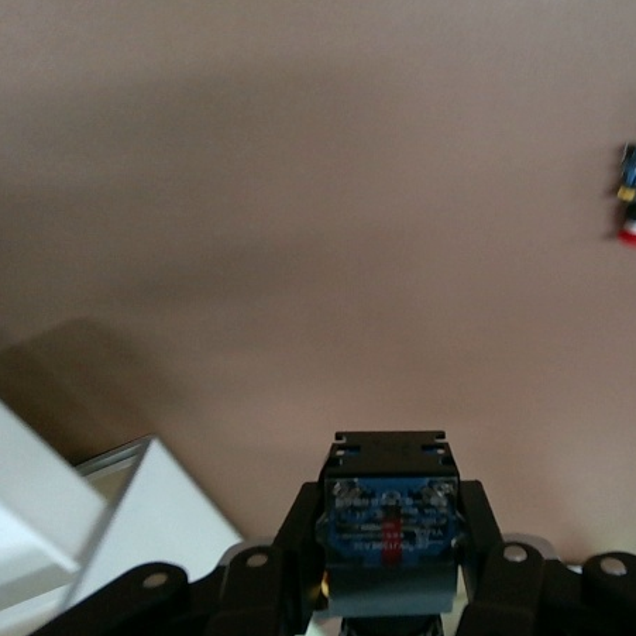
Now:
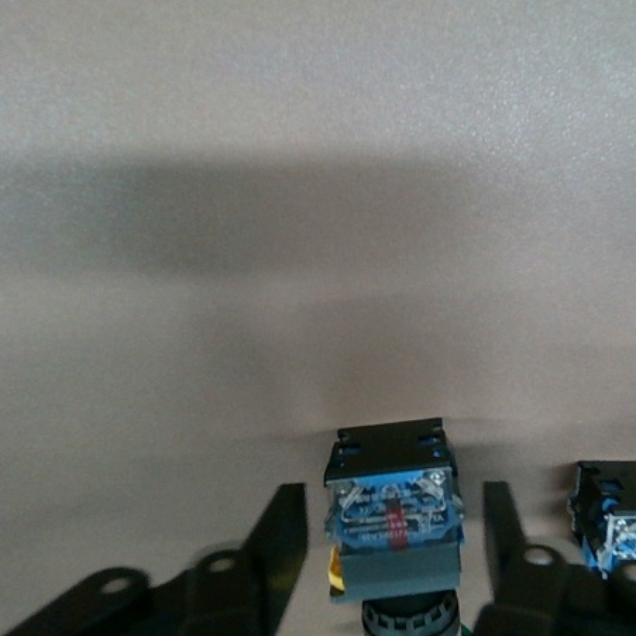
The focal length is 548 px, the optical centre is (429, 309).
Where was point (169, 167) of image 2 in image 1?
[481, 23]
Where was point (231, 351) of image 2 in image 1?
[498, 99]
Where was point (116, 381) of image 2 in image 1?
[453, 115]
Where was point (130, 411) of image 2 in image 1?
[457, 127]
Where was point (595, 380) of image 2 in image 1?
[635, 104]
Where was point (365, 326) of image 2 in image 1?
[549, 86]
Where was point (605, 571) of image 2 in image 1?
on the gripper
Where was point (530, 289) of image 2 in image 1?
[612, 67]
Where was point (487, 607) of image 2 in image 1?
on the gripper
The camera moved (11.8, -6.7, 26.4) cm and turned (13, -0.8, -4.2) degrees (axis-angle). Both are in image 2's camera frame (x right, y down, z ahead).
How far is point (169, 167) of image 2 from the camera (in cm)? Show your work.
Match in image 1: (481, 23)
Lens distortion: small
With the camera's turn undone = (481, 23) rotated by (-13, 0.8, 4.2) degrees = (499, 171)
Parallax in x = 499 - 169 = 330 px
Pixels from centre = 499 - 429 = 70 px
Depth = (focal length × move right - pixels from centre × move ahead) / parallax = (548 × 11.8 - 70 × 26.4) / 330 = (6466.4 - 1848) / 330 = 4618.4 / 330 = 14.0 cm
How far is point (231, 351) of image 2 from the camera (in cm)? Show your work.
Match in image 1: (498, 99)
Lens distortion: small
With the camera's turn undone = (498, 99) rotated by (-13, 0.8, 4.2) degrees = (512, 237)
Parallax in x = 512 - 231 = 281 px
Pixels from centre = 512 - 429 = 83 px
Depth = (focal length × move right - pixels from centre × move ahead) / parallax = (548 × 11.8 - 83 × 26.4) / 281 = (6466.4 - 2191.2) / 281 = 4275.2 / 281 = 15.2 cm
